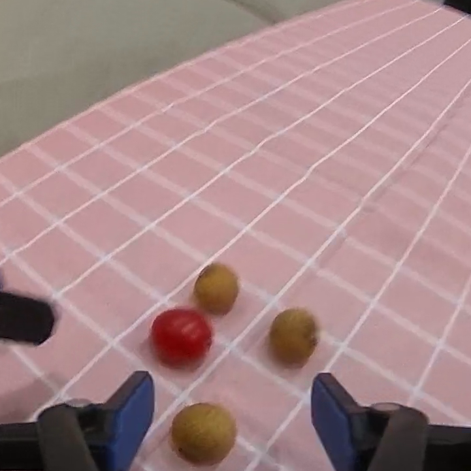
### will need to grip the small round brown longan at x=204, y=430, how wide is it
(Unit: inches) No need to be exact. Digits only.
1

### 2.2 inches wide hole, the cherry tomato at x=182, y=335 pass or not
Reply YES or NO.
YES

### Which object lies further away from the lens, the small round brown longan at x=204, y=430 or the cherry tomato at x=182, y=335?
cherry tomato

